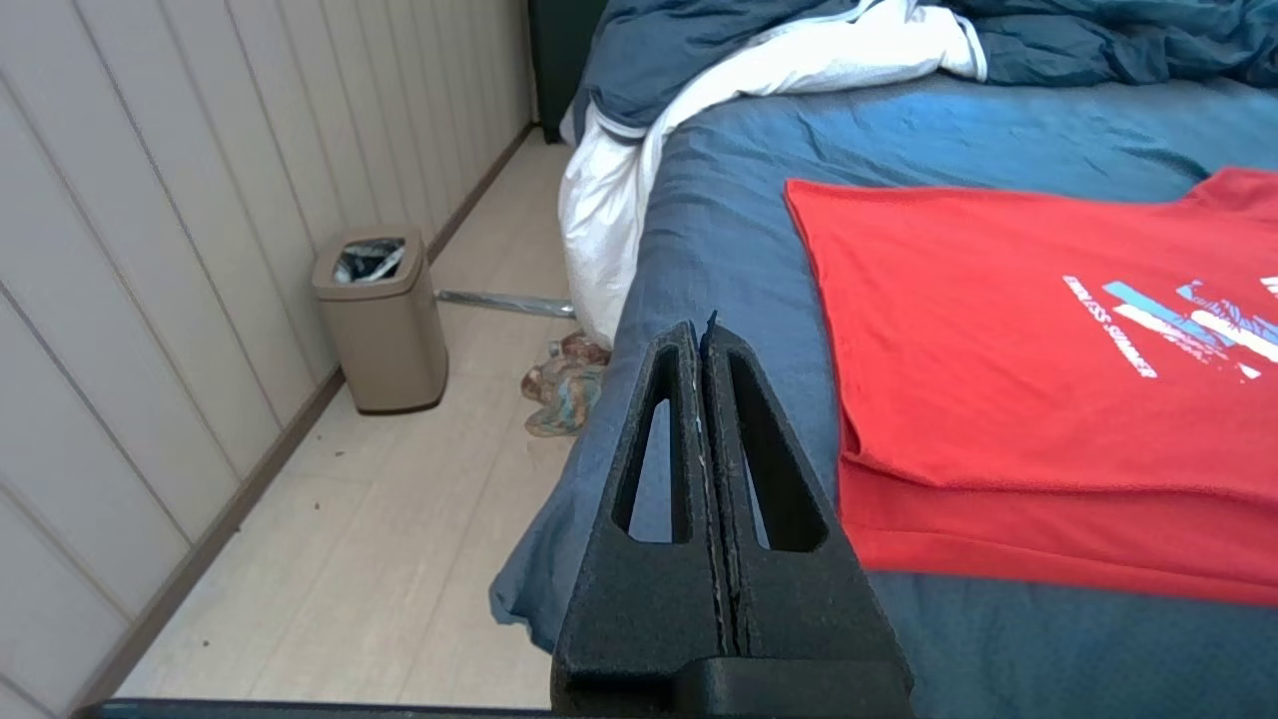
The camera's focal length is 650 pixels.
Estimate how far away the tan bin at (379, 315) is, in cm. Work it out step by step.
True size ≈ 38.4 cm
Endpoints: (360, 228), (400, 412)
Apparent size = √((400 − 360)² + (412 − 228)²) = 188 px
Depth = focal length × true size / apparent size = 650 × 38.4 / 188 = 132.8 cm
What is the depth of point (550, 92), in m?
2.309
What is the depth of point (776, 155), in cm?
75.5
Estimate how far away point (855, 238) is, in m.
0.595
